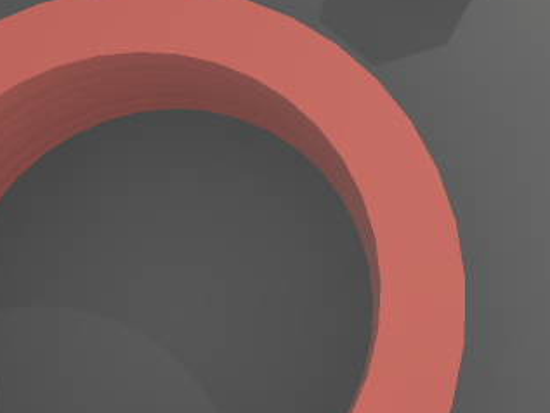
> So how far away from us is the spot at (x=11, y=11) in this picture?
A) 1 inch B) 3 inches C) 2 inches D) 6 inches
D)
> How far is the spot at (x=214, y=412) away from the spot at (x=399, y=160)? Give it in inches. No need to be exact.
2 inches
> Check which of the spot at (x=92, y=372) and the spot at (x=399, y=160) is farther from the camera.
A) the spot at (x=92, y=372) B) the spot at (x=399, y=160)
A)
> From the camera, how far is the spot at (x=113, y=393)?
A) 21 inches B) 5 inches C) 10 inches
B)
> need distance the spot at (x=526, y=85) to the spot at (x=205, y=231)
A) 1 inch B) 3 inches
B)
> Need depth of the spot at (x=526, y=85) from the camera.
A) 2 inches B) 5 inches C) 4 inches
B)
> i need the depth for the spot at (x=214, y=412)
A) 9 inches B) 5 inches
B)
